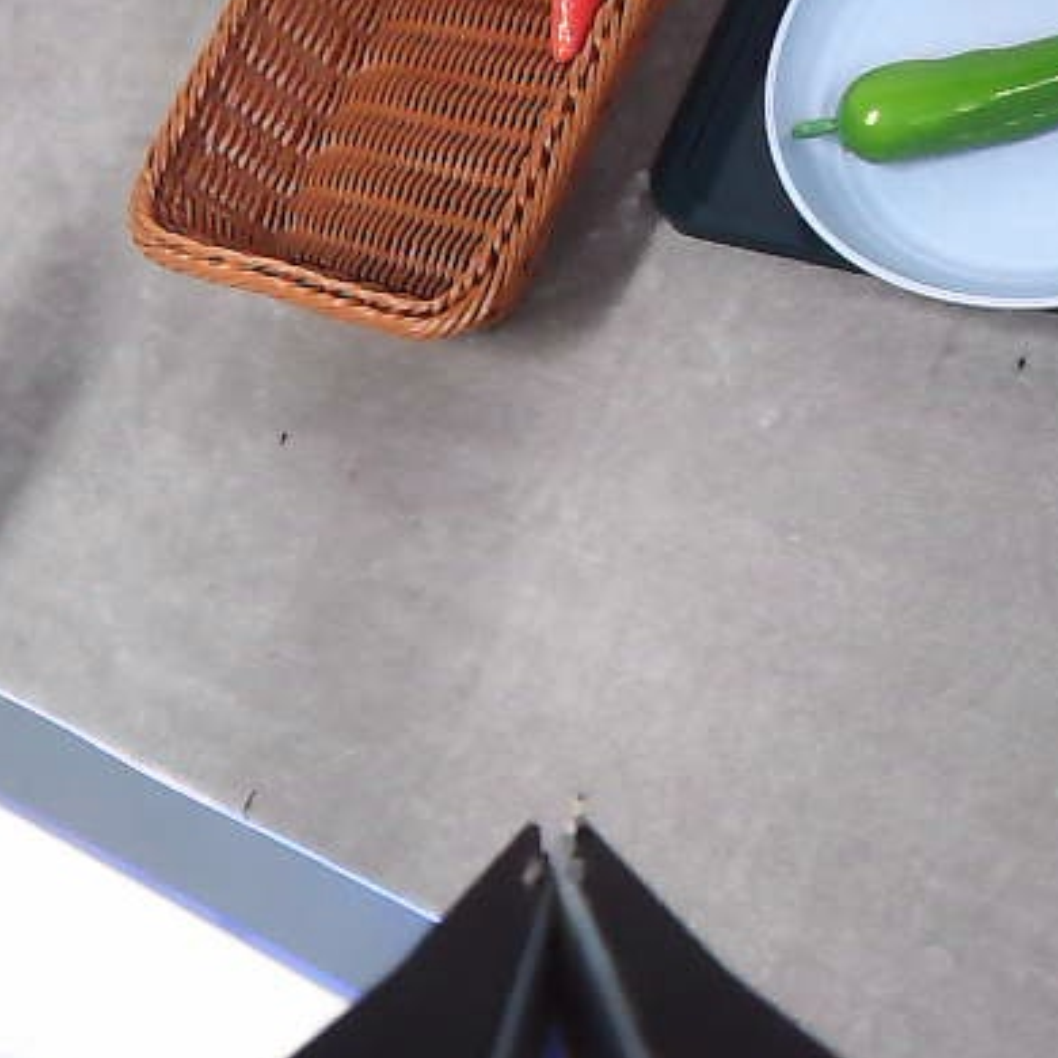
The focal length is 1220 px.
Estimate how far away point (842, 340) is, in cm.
44.3
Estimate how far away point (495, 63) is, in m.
0.53
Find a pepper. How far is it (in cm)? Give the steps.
Location: (1037, 85)
Edges: (1030, 42), (1053, 128)
Apparent size = √((1053 - 1030)² + (128 - 42)²) = 89 px
True size ≈ 2.9 cm
Depth = focal length × true size / apparent size = 1220 × 2.9 / 89 = 39.8 cm
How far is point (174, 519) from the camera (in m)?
0.54
